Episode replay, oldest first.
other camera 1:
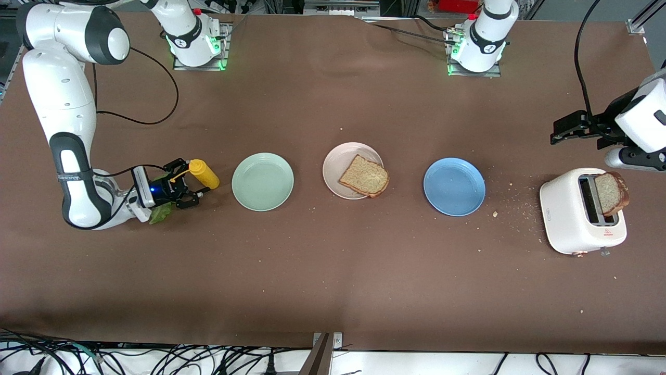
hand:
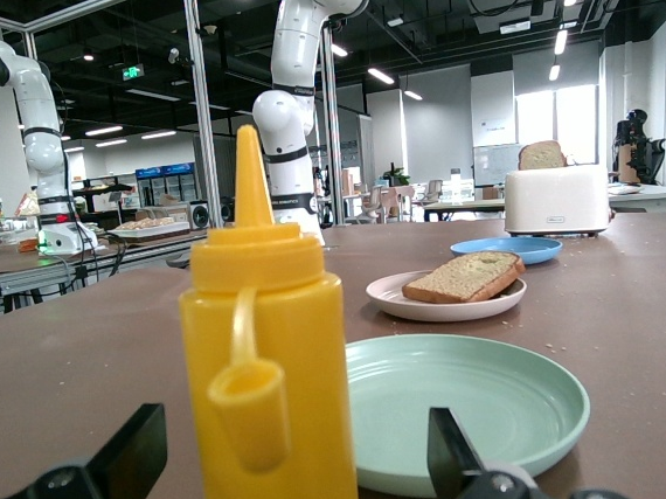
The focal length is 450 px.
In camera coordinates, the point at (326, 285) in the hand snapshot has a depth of 123 millimeters.
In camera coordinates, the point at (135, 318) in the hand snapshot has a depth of 638 millimeters.
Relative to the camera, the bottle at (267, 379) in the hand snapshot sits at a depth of 109 millimeters.
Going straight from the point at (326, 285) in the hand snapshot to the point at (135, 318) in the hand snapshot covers 592 millimeters.
